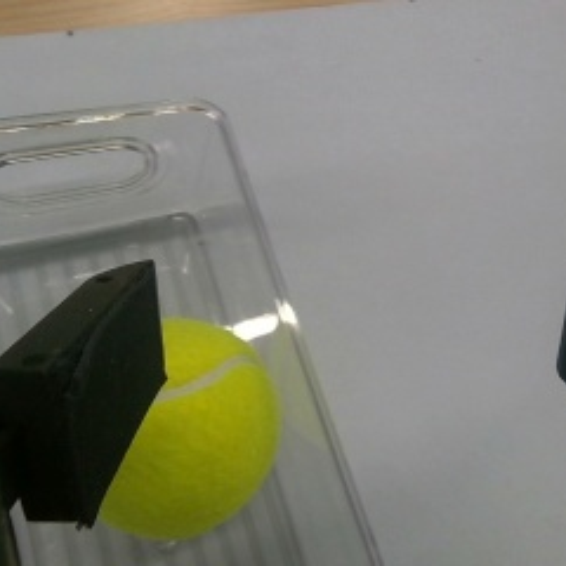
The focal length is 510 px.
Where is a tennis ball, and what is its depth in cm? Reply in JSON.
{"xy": [199, 456], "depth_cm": 14.1}
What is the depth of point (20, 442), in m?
0.067
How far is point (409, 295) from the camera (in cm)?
25.1
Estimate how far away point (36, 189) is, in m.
0.221
